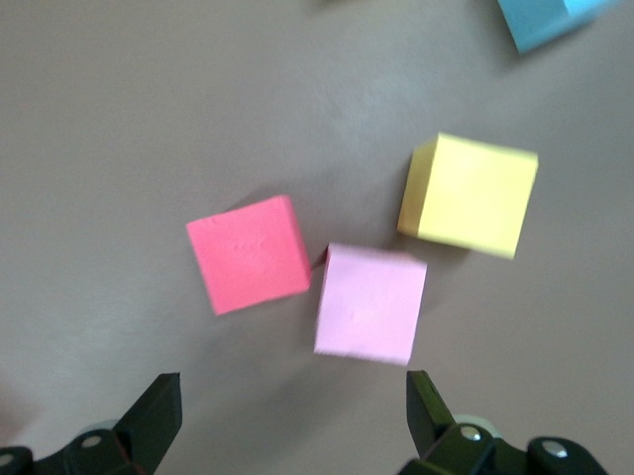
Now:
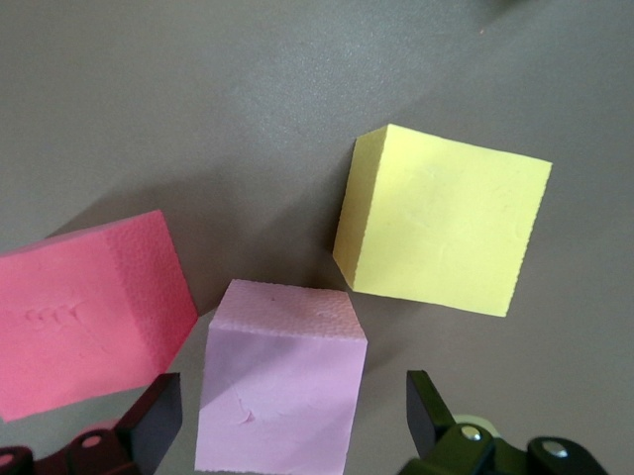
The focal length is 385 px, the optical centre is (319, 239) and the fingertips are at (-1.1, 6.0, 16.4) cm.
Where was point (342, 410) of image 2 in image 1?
[410, 310]
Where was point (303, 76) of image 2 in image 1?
[379, 111]
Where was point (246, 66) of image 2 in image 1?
[343, 105]
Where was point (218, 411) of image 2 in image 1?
[333, 311]
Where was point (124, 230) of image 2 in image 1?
[286, 200]
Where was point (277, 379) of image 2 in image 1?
[370, 291]
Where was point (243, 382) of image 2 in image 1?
[349, 292]
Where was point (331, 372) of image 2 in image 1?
[403, 286]
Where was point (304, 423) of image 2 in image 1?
[386, 319]
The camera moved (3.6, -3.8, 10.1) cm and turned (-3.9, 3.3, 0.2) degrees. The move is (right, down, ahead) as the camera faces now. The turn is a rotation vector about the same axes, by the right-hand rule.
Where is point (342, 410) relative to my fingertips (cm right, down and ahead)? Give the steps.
Match in image 1: (410, 310)
Lens distortion: small
With the camera's turn undone = (410, 310) rotated by (3.9, -3.3, -0.2) degrees = (386, 282)
Disparity in y = 282 − 410 = -128 px
Pixels from centre = 282 − 239 = 43 px
Depth = (focal length × move down − pixels from centre × move ahead) / disparity = (385 × (-3.8) − 43 × 10.1) / (-128) = (-1463 − 434.3) / (-128) = -1897.3 / (-128) = 14.8 cm
Right of the camera = (x − centre x) × depth / focal length = (342 − 319) × 14.8 / 385 = 0.9 cm
Down from the camera = (y − centre y) × depth / focal length = (410 − 239) × 14.8 / 385 = 6.6 cm
Offset = (right, down, depth) − fingertips = (0.9, 6.6, 14.8) − (-1.1, 6.0, 16.4) = (2.0, 0.6, -1.6) cm
Between the fingers? yes
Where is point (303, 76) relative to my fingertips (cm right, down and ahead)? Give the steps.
Match in image 1: (379, 111)
Lens distortion: small
With the camera's turn undone = (379, 111) rotated by (3.9, -3.3, -0.2) degrees = (357, 82)
Disparity in x = 357 − 303 = 54 px
Pixels from centre = 357 − 319 = 38 px
Depth = (focal length × move right − pixels from centre × move ahead) / disparity = (385 × 3.6 − 38 × 10.1) / 54 = (1386 − 383.8) / 54 = 1002.2 / 54 = 18.6 cm
Right of the camera = (x − centre x) × depth / focal length = (303 − 319) × 18.6 / 385 = -0.8 cm
Down from the camera = (y − centre y) × depth / focal length = (76 − 239) × 18.6 / 385 = -7.9 cm
Offset = (right, down, depth) − fingertips = (-0.8, -7.9, 18.6) − (-1.1, 6.0, 16.4) = (0.3, -13.9, 2.2) cm
Between the fingers? no
